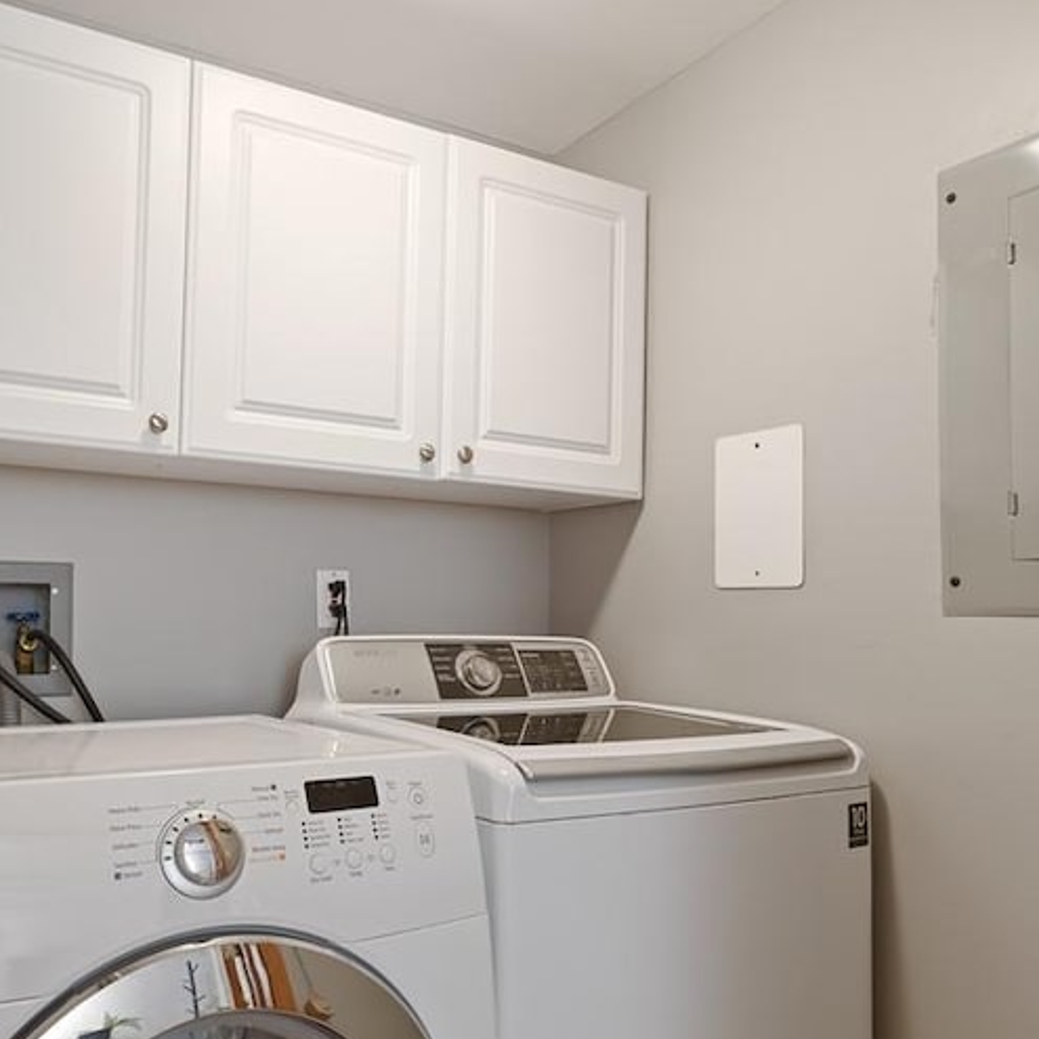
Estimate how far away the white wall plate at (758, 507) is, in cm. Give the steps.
Edges: (760, 430), (758, 590)
Real span ≈ 29.6 cm
Span in pixels = √((760 - 758)² + (590 - 430)²) = 160 px
Focal length ≈ 1010 px
Depth = focal length × real span / span in pixels = 1010 × 29.6 / 160 = 186.8 cm
